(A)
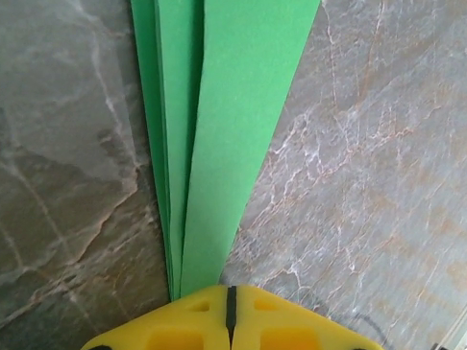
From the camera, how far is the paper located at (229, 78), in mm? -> 70
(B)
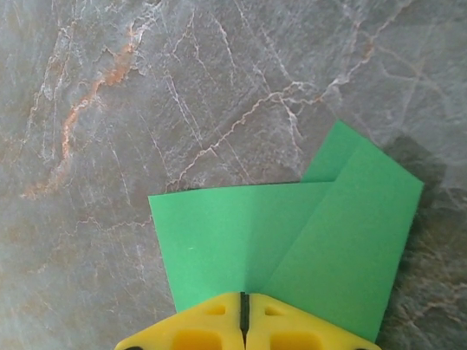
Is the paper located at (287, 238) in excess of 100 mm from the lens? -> no
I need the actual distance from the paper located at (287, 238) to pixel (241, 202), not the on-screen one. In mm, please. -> 16
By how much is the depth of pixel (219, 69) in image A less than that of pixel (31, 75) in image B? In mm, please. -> 108
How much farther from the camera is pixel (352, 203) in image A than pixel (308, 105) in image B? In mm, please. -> 65
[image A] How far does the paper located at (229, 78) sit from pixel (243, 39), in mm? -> 8
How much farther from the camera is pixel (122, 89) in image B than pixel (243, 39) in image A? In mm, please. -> 50
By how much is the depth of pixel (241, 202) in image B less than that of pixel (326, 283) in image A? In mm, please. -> 57
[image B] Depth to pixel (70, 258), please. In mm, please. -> 189
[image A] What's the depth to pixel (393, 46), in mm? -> 119
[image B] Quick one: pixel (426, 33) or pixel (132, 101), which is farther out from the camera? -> pixel (132, 101)
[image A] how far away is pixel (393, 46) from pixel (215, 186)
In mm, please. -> 81
